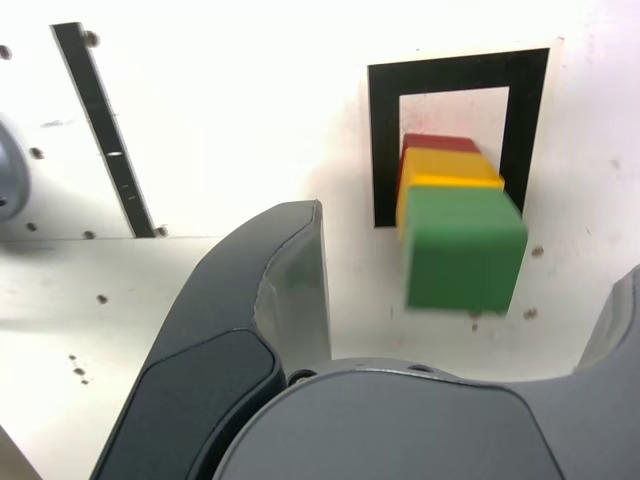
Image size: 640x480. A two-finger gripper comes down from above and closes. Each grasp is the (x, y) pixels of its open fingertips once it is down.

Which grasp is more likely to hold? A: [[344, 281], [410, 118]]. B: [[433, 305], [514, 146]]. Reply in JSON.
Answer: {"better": "B", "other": "slips"}

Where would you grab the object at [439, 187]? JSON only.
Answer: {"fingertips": [[367, 213], [540, 239]]}

